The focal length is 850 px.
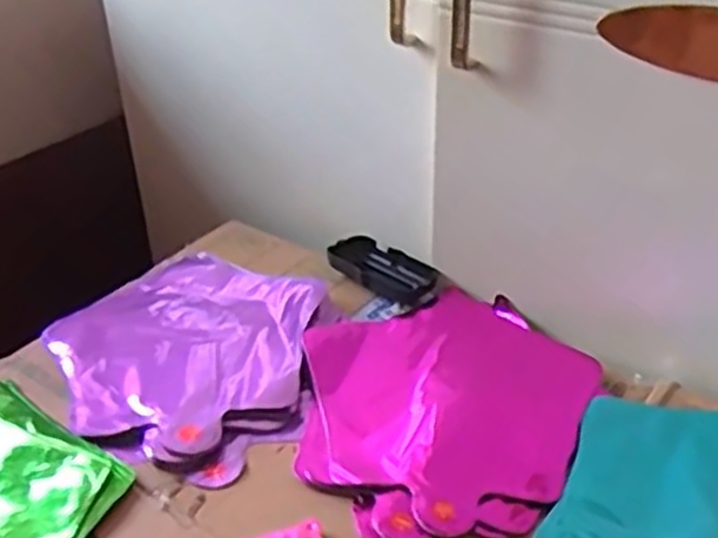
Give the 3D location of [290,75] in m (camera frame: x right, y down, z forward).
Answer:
(-0.095, -0.270, 1.189)

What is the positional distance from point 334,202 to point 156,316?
0.533 metres

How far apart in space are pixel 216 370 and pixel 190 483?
11.5 centimetres

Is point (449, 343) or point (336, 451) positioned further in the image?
point (449, 343)

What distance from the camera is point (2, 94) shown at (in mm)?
1260

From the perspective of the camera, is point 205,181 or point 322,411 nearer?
point 322,411

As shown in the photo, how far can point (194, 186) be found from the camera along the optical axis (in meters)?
1.275

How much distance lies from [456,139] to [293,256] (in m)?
0.241

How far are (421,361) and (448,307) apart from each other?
0.091m

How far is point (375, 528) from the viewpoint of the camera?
566 mm

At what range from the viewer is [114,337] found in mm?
752

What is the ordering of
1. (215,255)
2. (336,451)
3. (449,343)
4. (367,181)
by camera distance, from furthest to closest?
(367,181), (215,255), (449,343), (336,451)

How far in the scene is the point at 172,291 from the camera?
0.814 meters

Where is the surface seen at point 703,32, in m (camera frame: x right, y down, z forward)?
(0.232, -0.160, 0.564)

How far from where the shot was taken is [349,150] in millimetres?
1242

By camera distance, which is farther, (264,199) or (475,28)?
(264,199)

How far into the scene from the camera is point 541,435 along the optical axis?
636 millimetres

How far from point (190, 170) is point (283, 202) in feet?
0.474

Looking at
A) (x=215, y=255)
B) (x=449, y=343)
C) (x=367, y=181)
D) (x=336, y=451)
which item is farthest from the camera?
(x=367, y=181)

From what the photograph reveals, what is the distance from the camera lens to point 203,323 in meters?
0.766

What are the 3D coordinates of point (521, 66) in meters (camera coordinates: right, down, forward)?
(0.130, -0.162, 0.674)

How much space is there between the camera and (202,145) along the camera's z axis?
1.255 meters

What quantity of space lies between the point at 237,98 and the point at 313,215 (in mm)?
205
